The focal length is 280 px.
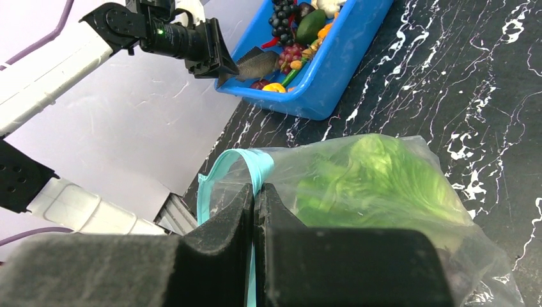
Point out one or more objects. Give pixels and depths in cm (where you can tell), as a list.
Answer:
- zipper (258,167): 13.3 cm
- zip-top bag (287,160)
- green lettuce (377,179): 22.7 cm

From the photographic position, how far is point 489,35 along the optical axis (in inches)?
16.23

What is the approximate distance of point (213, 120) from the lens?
819 mm

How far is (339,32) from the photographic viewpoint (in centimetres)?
46.8

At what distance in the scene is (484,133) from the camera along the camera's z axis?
1.177 ft

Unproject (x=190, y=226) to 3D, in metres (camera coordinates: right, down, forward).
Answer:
(-0.200, 0.173, 0.688)

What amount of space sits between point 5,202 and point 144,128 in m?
0.406

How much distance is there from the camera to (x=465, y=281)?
26.6 cm

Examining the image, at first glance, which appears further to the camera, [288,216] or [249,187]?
[249,187]

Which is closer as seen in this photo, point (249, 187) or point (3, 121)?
point (249, 187)

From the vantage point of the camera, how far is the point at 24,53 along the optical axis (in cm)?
53.7

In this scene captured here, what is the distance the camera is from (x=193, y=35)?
506 millimetres

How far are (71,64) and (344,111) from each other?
441 mm

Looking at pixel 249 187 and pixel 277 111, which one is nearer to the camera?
pixel 249 187

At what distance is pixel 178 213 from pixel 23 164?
44.1 cm

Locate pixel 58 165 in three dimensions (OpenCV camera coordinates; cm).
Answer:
(-48.4, 2.0, 62.3)

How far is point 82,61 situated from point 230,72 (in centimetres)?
27.7

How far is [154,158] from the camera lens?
750 mm
